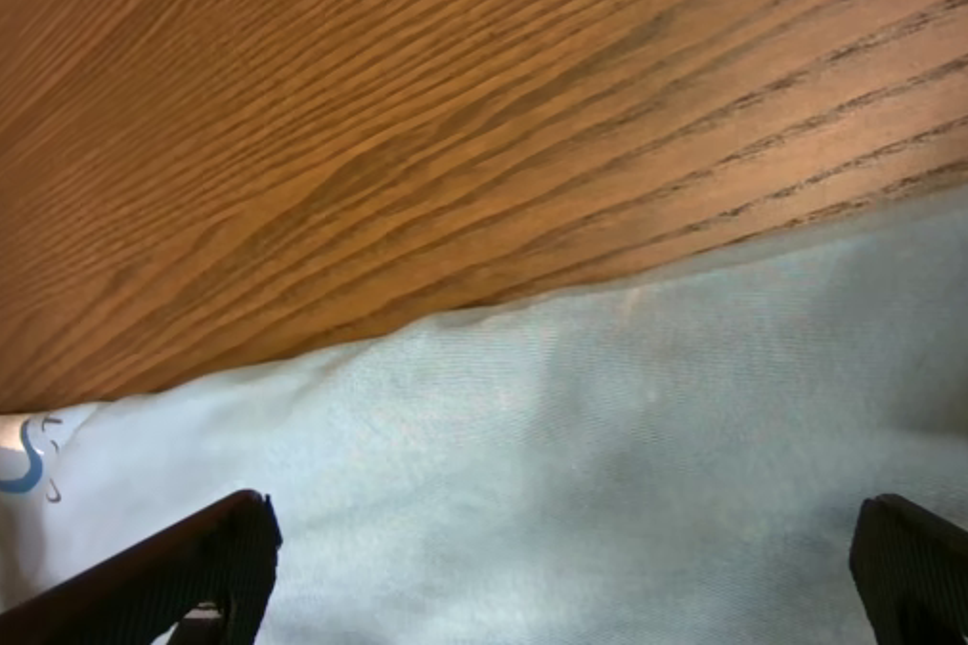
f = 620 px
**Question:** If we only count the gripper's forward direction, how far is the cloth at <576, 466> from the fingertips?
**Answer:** 0.063 metres.

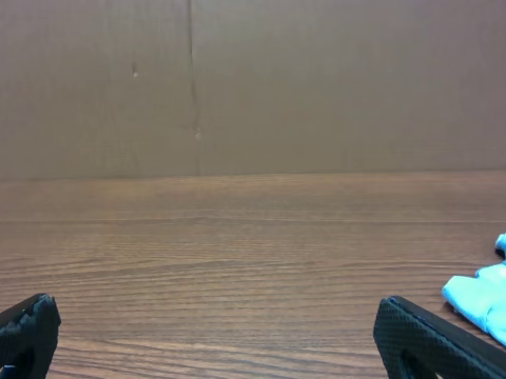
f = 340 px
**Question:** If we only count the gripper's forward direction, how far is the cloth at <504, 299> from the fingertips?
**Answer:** 0.172 metres.

